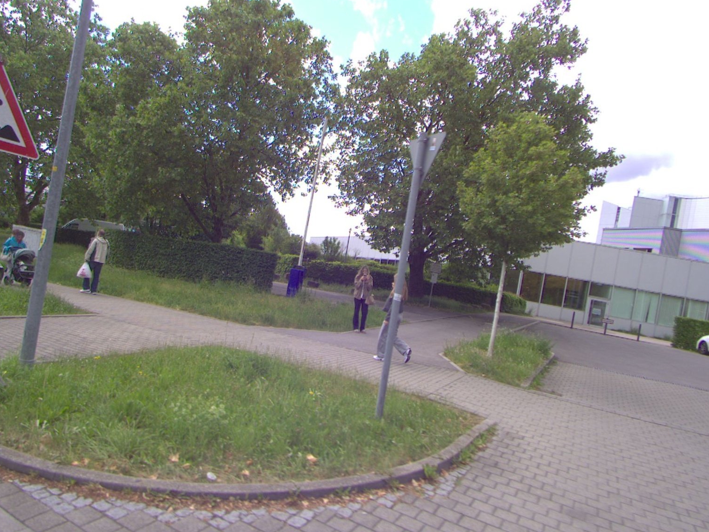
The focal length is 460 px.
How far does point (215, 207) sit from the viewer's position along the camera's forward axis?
2245 cm

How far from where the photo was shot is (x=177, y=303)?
486 inches

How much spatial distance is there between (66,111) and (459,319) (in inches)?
656

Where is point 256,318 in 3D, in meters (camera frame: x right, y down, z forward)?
(-2.44, 1.26, 11.32)

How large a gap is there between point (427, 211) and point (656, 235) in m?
33.8

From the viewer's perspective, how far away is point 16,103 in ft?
13.3

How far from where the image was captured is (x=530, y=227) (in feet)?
33.6

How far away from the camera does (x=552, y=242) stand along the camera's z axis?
33.5 ft

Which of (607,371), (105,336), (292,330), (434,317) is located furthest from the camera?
(434,317)

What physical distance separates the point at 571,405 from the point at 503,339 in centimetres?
516

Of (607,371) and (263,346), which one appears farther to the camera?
(607,371)

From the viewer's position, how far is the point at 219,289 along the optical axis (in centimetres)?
1550

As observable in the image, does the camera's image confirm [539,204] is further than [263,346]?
Yes

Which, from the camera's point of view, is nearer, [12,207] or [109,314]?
[109,314]

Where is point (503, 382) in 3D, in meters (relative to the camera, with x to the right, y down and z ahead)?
(2.64, 1.99, 8.35)

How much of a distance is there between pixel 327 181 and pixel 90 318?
66.9ft

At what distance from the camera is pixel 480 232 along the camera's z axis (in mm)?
10829

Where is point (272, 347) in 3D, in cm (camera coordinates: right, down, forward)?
(-151, 143, 835)

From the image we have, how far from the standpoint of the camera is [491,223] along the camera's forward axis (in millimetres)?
9792

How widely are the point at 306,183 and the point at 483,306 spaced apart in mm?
12727

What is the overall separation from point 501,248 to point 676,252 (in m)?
42.2

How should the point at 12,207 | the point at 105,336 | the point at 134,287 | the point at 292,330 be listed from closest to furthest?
the point at 105,336
the point at 292,330
the point at 134,287
the point at 12,207

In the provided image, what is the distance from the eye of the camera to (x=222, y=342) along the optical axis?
7.95m
